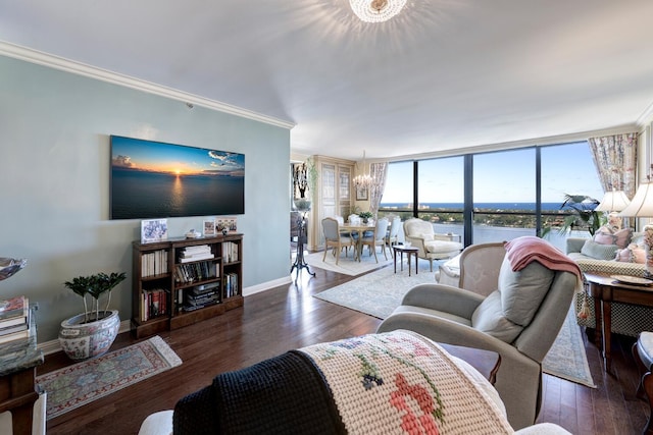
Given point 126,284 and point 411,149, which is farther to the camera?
point 411,149

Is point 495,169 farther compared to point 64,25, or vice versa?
point 495,169

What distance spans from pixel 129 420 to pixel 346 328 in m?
1.77

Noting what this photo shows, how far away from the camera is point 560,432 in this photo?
1.83 ft

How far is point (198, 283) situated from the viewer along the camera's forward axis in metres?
2.85

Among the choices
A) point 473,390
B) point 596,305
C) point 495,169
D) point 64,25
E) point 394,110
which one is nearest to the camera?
point 473,390

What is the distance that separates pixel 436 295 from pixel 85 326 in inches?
108

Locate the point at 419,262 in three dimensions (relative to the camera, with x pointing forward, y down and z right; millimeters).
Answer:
(5602, 957, 1990)

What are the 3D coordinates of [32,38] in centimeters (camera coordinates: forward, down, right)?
(197, -134, -220)

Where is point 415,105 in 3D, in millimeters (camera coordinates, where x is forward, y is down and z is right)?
(3312, -1415, 1125)

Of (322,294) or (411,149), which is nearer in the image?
(322,294)

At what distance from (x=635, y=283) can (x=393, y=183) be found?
562 cm

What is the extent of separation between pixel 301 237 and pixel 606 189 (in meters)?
5.13

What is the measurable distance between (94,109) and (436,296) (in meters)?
3.42

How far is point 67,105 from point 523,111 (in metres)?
5.07

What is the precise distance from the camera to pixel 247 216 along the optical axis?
11.9 ft

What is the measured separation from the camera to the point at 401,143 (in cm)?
536

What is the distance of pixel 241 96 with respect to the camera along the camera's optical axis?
3.01 metres

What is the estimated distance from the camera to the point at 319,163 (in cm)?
675

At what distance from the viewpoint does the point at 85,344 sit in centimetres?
207

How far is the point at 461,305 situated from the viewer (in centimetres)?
193

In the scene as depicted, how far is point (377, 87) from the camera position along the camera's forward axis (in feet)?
9.18

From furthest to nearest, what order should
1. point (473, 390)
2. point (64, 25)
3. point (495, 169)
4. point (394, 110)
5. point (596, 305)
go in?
point (495, 169) > point (394, 110) > point (596, 305) > point (64, 25) > point (473, 390)
